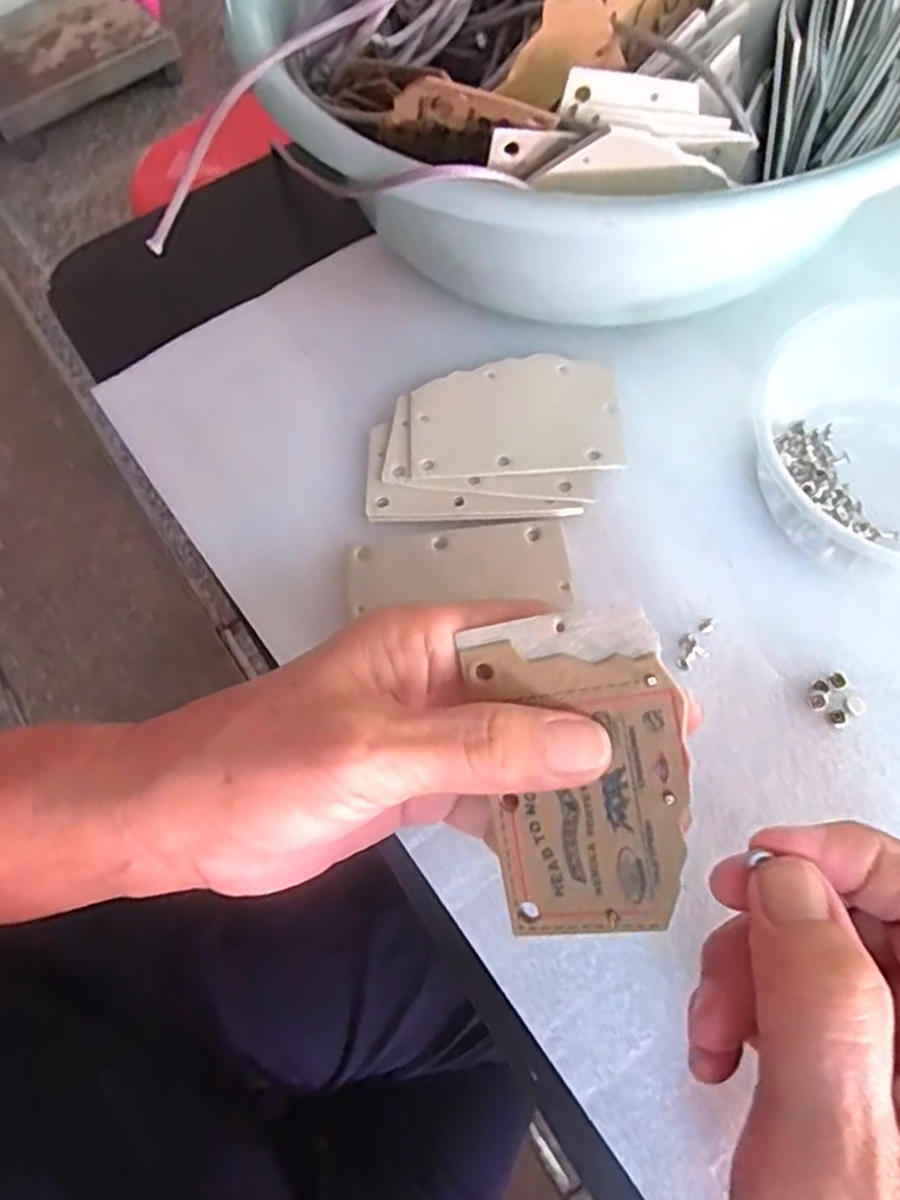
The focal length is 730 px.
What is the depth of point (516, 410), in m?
0.297
